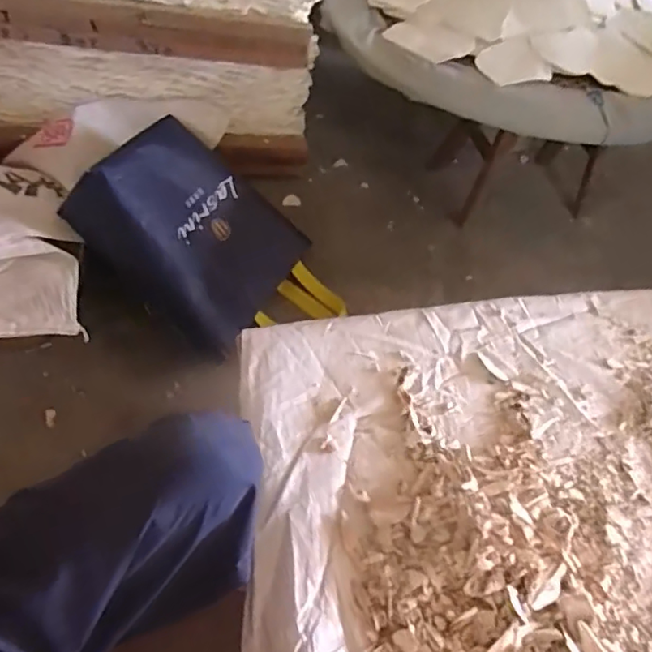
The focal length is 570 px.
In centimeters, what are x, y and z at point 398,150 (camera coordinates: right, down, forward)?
(18.2, -44.1, 143.3)

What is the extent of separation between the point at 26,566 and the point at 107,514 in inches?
2.47

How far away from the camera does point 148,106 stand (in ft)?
3.613

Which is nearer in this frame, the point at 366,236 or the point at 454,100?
the point at 454,100

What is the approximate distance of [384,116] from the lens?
55.80 inches

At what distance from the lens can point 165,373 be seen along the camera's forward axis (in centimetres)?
93.0

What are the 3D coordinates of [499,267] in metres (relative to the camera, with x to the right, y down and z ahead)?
(0.349, -0.119, 1.151)

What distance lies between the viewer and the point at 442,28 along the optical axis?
3.628ft

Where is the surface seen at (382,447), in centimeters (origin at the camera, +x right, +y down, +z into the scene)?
(5.9, 12.6, 59.4)

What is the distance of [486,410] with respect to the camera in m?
0.633

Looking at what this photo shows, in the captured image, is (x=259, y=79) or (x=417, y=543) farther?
(x=259, y=79)

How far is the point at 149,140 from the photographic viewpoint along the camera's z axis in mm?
926

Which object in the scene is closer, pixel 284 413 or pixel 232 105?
pixel 284 413

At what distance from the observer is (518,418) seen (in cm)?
63.0

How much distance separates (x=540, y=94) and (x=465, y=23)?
22.1cm

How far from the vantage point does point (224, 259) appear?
3.195 ft

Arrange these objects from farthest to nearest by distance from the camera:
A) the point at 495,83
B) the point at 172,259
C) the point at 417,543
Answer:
the point at 495,83 → the point at 172,259 → the point at 417,543

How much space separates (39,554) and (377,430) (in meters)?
0.329

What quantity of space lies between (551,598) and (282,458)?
27.5 cm

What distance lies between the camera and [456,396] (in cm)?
64.0

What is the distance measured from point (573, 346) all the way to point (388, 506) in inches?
13.06

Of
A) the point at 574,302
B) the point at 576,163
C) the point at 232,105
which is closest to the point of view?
the point at 574,302

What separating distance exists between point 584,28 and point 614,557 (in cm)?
103.3
